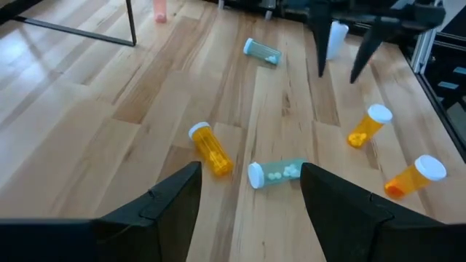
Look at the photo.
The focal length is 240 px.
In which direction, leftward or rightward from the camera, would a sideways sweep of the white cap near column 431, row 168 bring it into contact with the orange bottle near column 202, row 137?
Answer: Leftward
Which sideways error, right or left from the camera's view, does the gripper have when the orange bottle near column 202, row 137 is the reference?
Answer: Right
